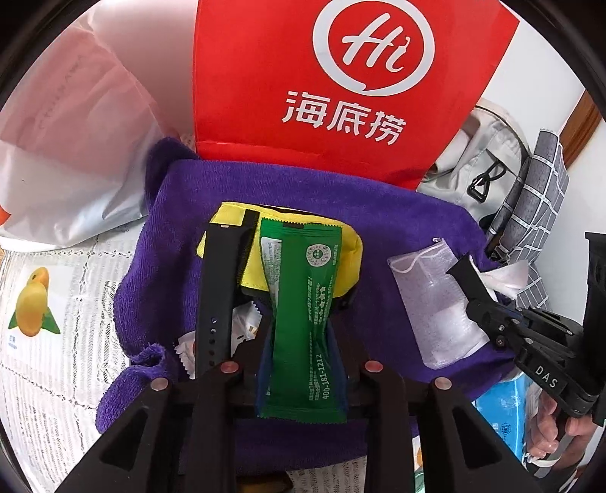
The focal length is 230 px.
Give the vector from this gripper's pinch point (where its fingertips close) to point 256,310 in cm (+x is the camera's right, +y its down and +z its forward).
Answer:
(-2.8, -0.3, 2.1)

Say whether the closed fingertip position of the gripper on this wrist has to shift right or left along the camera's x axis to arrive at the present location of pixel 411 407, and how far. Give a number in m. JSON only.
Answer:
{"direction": "right", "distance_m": 0.039}

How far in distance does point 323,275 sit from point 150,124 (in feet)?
0.553

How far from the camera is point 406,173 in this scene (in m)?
0.201

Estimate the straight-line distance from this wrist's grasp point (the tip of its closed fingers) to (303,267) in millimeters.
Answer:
38

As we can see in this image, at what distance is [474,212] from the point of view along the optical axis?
0.783 feet

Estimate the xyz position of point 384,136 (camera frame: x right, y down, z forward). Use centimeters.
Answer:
(7.0, -10.4, 16.2)

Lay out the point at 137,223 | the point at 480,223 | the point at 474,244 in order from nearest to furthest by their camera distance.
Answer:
the point at 137,223, the point at 474,244, the point at 480,223

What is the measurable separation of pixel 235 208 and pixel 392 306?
0.148 m

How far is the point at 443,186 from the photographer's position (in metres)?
0.242

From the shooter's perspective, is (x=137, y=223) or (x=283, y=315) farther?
(x=137, y=223)

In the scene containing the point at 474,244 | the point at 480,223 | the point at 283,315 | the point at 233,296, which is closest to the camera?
the point at 283,315

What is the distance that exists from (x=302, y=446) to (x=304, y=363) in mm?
60

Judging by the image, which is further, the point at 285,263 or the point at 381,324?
the point at 381,324

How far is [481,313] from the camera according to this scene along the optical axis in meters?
0.146

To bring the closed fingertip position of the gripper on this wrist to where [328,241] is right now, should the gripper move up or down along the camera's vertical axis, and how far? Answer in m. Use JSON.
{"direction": "up", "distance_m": 0.046}

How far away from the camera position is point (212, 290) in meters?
0.128

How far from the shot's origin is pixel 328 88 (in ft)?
0.408

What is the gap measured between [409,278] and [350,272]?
0.246 feet

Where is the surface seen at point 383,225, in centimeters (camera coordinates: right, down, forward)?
(8.3, -3.8, 21.9)

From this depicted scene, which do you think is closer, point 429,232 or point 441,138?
point 441,138

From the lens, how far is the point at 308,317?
0.345 feet

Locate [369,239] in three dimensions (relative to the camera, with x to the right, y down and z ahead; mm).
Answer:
(65, -23, 210)

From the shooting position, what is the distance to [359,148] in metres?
0.173

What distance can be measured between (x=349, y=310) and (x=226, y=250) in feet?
0.327

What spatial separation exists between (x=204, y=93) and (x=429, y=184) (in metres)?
0.274

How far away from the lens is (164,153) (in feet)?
0.479
